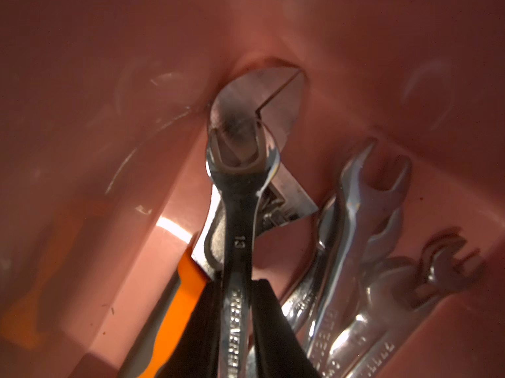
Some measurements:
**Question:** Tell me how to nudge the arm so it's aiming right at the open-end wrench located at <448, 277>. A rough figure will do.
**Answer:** Right by 9 cm, up by 1 cm

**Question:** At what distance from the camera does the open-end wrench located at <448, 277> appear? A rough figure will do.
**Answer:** 10 cm

